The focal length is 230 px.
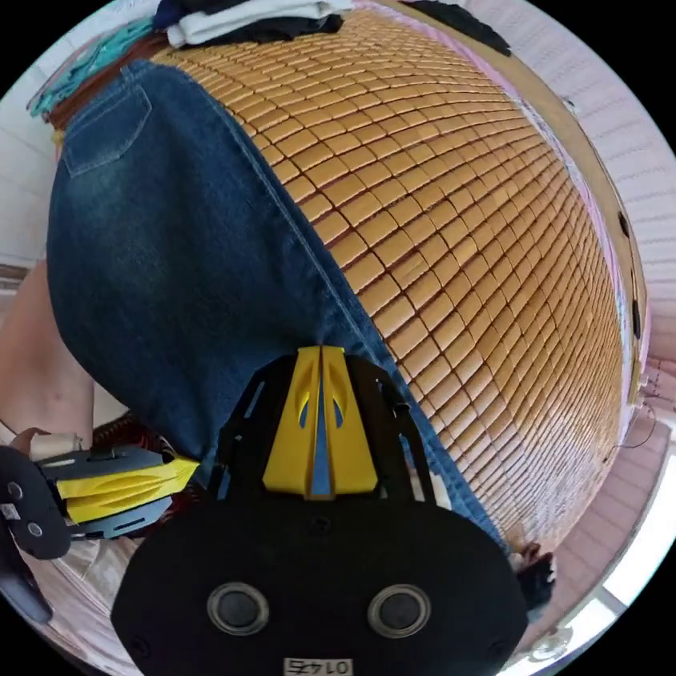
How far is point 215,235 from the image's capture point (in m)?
0.138

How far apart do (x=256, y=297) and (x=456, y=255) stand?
7.10 inches

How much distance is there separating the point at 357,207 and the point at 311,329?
0.109 m

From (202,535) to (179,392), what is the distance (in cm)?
14.1

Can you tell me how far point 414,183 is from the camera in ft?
0.595

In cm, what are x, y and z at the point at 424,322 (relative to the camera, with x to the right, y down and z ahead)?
(7.4, -1.4, 18.4)

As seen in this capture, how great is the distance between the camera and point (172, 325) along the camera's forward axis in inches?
5.49

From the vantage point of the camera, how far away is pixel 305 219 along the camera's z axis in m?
0.156

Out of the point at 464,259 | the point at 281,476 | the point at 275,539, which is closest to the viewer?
the point at 275,539

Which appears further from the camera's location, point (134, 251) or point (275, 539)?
point (134, 251)

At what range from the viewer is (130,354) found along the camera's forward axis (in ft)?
0.431

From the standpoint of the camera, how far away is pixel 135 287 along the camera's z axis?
0.130 metres

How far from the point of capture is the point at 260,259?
5.72 inches

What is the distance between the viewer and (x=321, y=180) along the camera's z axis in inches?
6.42

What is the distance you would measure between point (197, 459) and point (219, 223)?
0.612ft

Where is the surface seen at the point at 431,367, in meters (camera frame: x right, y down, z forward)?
(0.081, 0.025, 0.186)

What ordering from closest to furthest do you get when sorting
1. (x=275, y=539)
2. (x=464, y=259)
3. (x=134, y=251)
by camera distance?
(x=275, y=539)
(x=134, y=251)
(x=464, y=259)

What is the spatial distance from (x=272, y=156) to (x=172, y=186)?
0.087 m

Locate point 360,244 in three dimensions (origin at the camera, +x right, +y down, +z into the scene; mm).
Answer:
(18, -74, 171)

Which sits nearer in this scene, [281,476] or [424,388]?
[281,476]

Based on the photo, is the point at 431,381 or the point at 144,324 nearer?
the point at 144,324

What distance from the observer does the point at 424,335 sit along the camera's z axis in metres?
0.184

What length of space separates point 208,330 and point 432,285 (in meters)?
0.183
